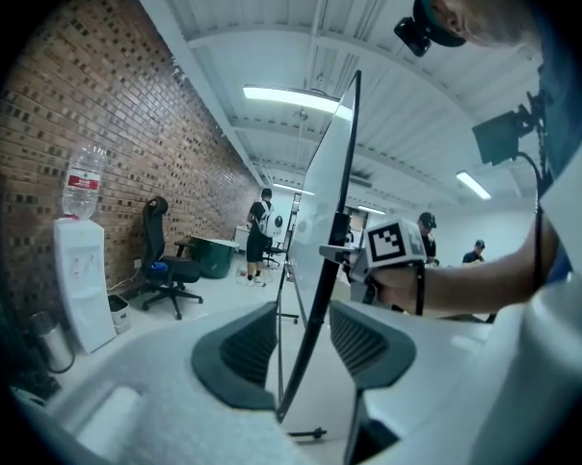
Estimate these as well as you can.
The camera's distance to pixel (397, 179) comes out to 2.8 m.
Pixel (373, 176) is at a depth of 3.1 m.
The image puts pixel (320, 129) at a depth of 2.1 m.
Pixel (406, 212) appears at a camera distance of 3.9 m.
